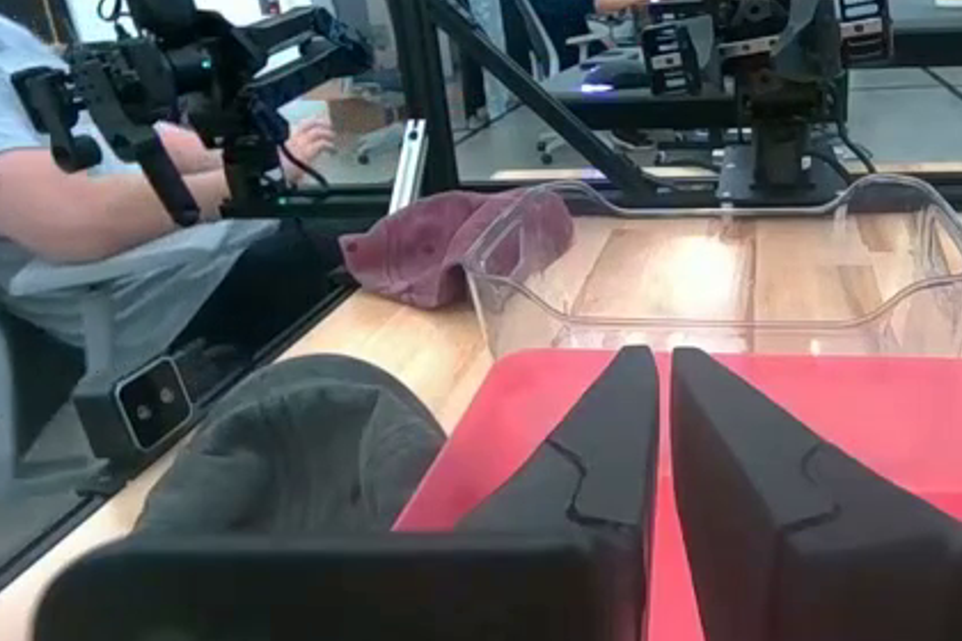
In the picture, is moving to the dark grey hat at pixel (303, 463) from the centre a move away from or towards the left edge?
Towards
Seen from the wrist camera, if the arm fetches the dark grey hat at pixel (303, 463) and brings it back to the gripper's starting point, is the trip out a move to the left?
Yes
